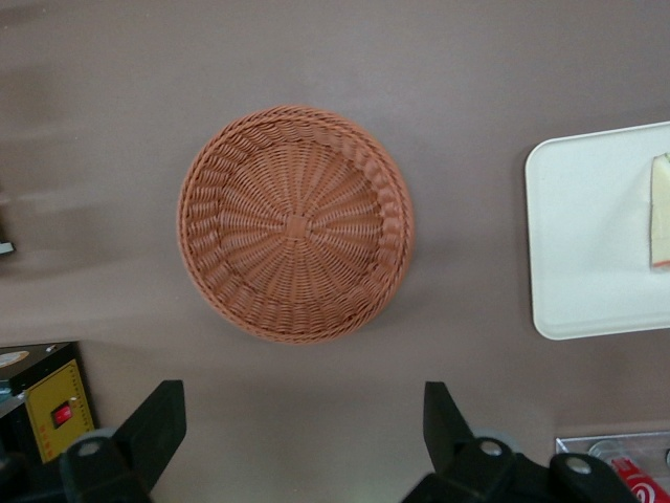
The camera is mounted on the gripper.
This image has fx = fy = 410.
Operator: How much is the distance from the spot at pixel (492,472) to the spot at pixel (251,215)?
A) 19 inches
B) 12 inches
Robot: A
Operator: Estimate the distance from the camera to the spot at pixel (251,215).
A) 97 inches
B) 45 inches
C) 21 inches
Robot: C
Operator: Taking depth into account, what's the distance between the spot at pixel (26,405) and the spot at pixel (230,370)?
A) 10 inches
B) 40 inches
C) 5 inches
D) 20 inches
Robot: A
Operator: How much larger is the depth of the spot at pixel (138,162) than that of the spot at pixel (492,472)?
A) 29 inches
B) 11 inches
C) 18 inches
D) 7 inches
Robot: C
Operator: The spot at pixel (5,275) is how far from the camera?
A) 24 inches
B) 14 inches
Robot: A
